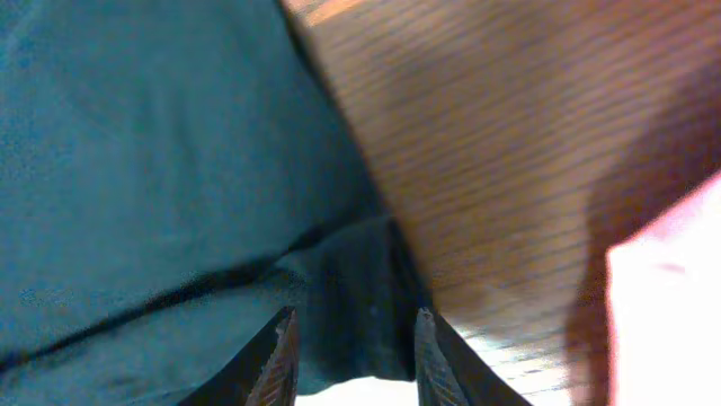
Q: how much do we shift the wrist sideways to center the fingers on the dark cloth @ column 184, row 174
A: left by 6.6 centimetres
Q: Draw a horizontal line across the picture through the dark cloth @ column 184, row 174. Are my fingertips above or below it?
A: below
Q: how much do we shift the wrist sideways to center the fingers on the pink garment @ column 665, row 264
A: right by 7.2 centimetres
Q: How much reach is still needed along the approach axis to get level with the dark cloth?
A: approx. 5.8 centimetres
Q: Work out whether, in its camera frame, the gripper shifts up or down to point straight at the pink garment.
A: up
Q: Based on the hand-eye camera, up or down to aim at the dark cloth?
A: up
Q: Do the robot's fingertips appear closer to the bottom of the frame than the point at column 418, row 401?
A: no
